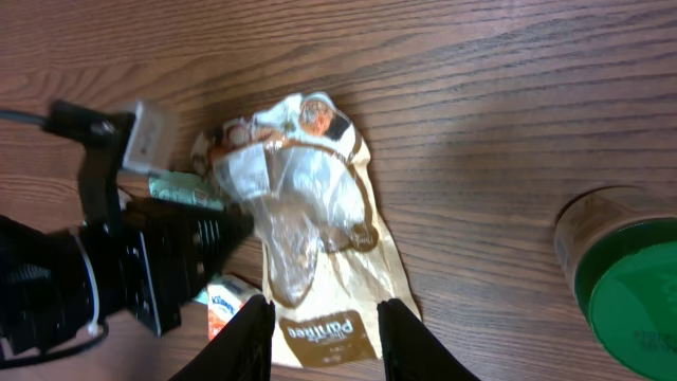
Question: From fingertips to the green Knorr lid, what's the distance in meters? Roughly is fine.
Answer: 0.13

